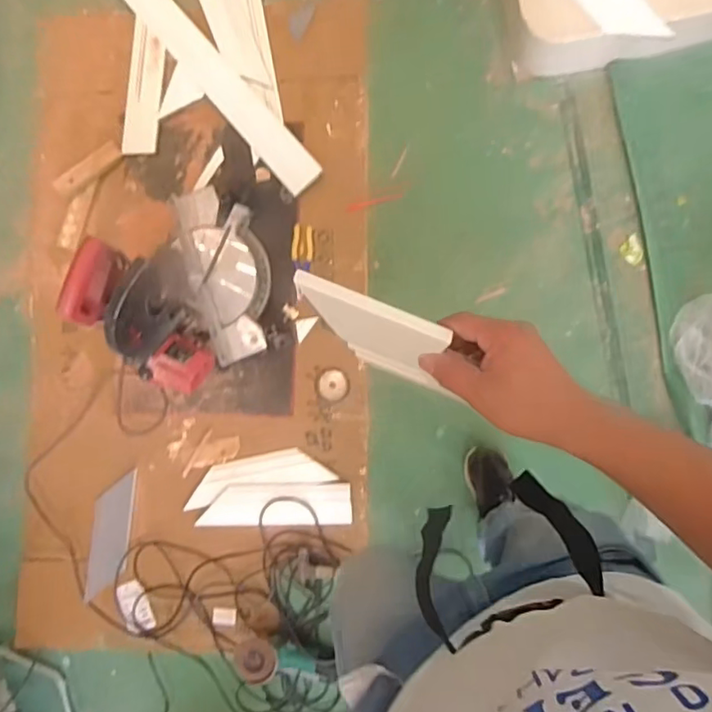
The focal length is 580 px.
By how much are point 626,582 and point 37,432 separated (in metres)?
1.507

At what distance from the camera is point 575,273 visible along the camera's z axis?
4.706 feet

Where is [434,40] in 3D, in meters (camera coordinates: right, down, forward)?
(0.202, -0.808, 1.458)

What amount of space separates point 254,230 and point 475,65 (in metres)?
0.696

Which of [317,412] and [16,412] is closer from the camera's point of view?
[317,412]

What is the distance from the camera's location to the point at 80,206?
62.08 inches

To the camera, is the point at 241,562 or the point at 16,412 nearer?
the point at 241,562

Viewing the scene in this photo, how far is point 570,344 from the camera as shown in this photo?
56.47 inches

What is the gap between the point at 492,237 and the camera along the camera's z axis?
1464 millimetres

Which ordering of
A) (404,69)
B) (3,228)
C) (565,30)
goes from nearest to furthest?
(565,30) → (404,69) → (3,228)

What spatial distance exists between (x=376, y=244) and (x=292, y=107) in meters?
0.429

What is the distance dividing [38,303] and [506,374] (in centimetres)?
152.4

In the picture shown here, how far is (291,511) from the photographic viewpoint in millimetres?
1497

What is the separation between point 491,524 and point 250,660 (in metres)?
0.675

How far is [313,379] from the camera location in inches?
59.33

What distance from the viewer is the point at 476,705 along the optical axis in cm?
39.0

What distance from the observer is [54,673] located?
1558mm

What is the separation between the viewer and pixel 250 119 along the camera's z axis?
1.523m

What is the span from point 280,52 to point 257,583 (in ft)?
4.565

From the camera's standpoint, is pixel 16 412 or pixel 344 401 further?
pixel 16 412

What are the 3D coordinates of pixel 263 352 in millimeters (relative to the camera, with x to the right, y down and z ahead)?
(-238, -12, 1502)

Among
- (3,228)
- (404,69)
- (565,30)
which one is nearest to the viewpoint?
(565,30)

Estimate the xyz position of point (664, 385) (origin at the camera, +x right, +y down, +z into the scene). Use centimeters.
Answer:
(74.1, 7.0, 139.2)
